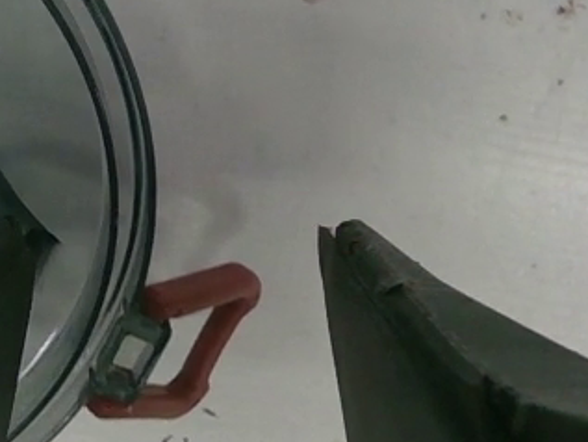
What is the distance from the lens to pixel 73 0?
0.140m

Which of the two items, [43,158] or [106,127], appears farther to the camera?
[43,158]

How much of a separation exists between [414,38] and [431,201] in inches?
1.69

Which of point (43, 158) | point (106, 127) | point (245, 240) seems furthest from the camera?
point (245, 240)

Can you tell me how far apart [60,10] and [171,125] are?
0.157 feet

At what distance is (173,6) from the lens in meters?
0.171

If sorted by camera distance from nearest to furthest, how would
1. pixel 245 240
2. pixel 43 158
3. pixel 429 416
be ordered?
pixel 429 416 → pixel 43 158 → pixel 245 240

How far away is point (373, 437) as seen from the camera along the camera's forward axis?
0.111 meters

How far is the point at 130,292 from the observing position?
0.154 metres

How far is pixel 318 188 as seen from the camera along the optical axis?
0.199 metres

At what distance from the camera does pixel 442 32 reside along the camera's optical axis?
18.7cm

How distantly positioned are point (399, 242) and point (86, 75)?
98mm

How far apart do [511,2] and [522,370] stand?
0.126 m

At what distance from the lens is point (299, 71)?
0.184 metres

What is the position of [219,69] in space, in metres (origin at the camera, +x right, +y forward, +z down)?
(-0.017, 0.179, -0.034)

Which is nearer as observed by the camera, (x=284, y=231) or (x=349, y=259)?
(x=349, y=259)

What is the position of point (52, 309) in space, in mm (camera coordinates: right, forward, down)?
(-56, 183, 20)

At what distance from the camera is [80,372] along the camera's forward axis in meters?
0.155

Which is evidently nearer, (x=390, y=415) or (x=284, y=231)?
(x=390, y=415)

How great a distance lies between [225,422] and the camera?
0.227m

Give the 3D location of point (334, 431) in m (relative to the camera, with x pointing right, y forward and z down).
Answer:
(0.011, 0.236, 0.059)

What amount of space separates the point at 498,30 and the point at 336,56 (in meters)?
0.039

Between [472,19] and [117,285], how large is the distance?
0.101m
